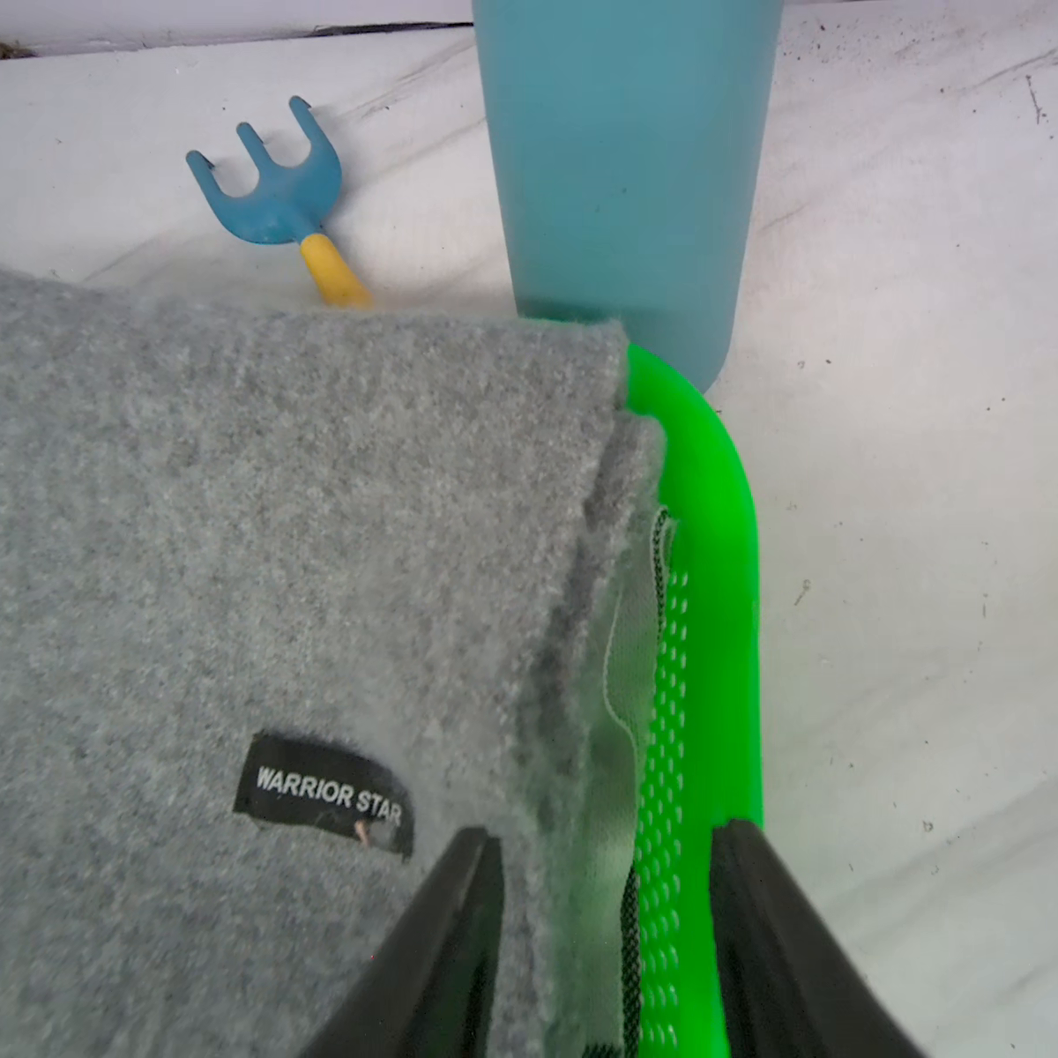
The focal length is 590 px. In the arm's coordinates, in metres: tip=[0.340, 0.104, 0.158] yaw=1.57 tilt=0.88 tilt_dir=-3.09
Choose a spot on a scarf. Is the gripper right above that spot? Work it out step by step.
Scarf: at (131, 548)
Going straight down, the gripper lands at: (629, 825)
Gap right in the image ≈ -0.123 m
Gap up in the image ≈ 0.062 m
Image right, in the arm's axes = (cos(yaw), sin(yaw)) = (cos(1.57), sin(1.57)) = (0.001, 1.000)
Image up, in the arm's axes = (-sin(yaw), cos(yaw)) = (-1.000, 0.001)
Move = gap right · image right + gap up · image up = -0.123 · (0.001, 1.000) + 0.062 · (-1.000, 0.001) = (-0.062, -0.123) m
Goal = tip + move = (0.340, 0.104) + (-0.062, -0.123) = (0.278, -0.019) m
Length of the move = √((-0.062)² + (-0.123)²) = 0.138 m
Lined up (within 0.02 m)? 0.138 ≥ 0.02, so no
